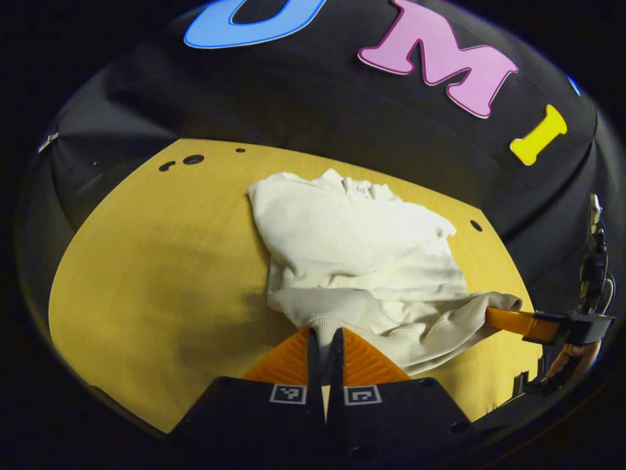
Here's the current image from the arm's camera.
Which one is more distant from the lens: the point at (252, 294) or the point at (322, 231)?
The point at (322, 231)
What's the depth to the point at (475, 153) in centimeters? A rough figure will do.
About 40 centimeters
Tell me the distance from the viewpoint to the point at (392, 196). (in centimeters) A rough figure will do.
About 46 centimeters
